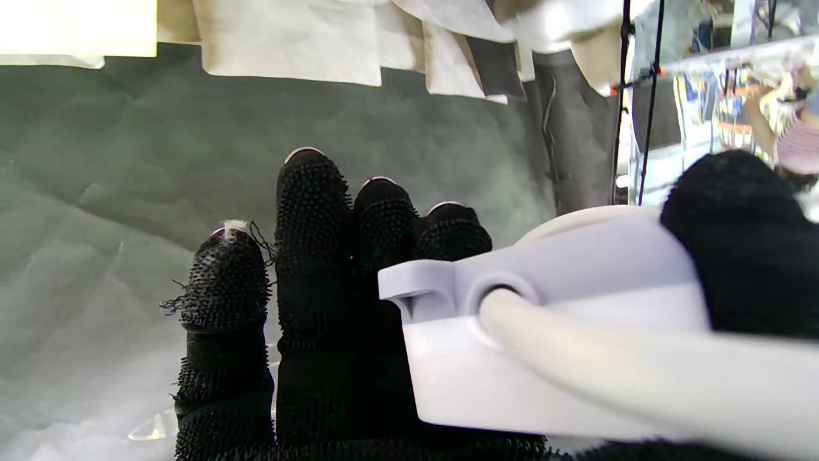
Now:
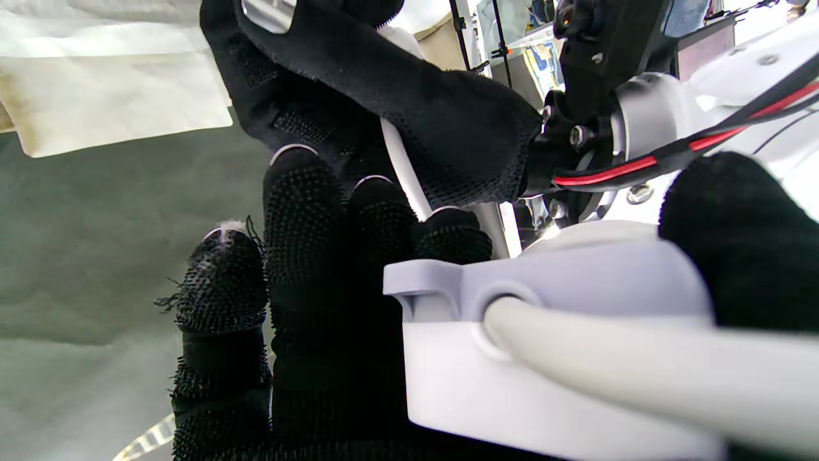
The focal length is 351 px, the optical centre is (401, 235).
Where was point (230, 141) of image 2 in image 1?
[374, 100]
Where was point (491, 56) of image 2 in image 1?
[639, 75]
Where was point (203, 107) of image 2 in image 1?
[360, 62]
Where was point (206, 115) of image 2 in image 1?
[361, 71]
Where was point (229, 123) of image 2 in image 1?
[378, 83]
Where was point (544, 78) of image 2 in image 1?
[689, 111]
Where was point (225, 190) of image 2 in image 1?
[357, 148]
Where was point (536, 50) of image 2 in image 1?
[689, 78]
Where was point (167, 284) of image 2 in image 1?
hidden
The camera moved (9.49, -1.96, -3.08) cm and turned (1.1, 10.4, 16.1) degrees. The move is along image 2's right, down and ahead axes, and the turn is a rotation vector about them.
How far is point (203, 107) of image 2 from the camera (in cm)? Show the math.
Match in image 1: (360, 62)
Lens distortion: small
Corrected for the turn = (360, 62) rotated by (-1.1, -10.4, -16.1) degrees = (246, 90)
Parallax in x = 246 − 203 = 43 px
Pixels from centre = 246 − 401 = -155 px
Depth = (focal length × move right − pixels from centre × move ahead) ÷ parallax = (351 × 9.49 − (-155) × (-3.08)) ÷ 43 = (3330.99 − 477.4) ÷ 43 = 2853.59 ÷ 43 = 66.4 cm
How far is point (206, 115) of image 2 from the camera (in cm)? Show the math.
Match in image 1: (361, 71)
Lens distortion: small
Corrected for the turn = (361, 71) rotated by (-1.1, -10.4, -16.1) degrees = (250, 98)
Parallax in x = 250 − 206 = 44 px
Pixels from centre = 250 − 401 = -151 px
Depth = (focal length × move right − pixels from centre × move ahead) ÷ parallax = (351 × 9.49 − (-151) × (-3.08)) ÷ 44 = (3330.99 − 465.08) ÷ 44 = 2865.91 ÷ 44 = 65.1 cm
